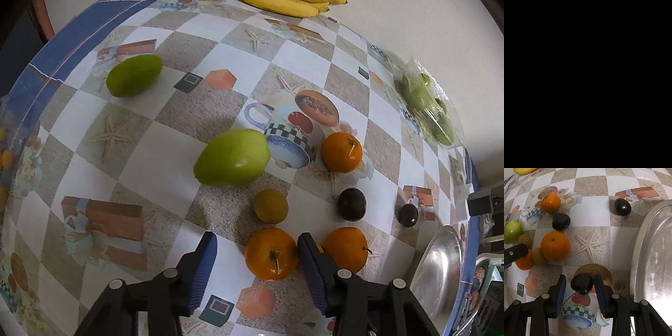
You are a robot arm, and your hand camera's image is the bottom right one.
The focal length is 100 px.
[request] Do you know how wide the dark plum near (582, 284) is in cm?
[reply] 2.6 centimeters
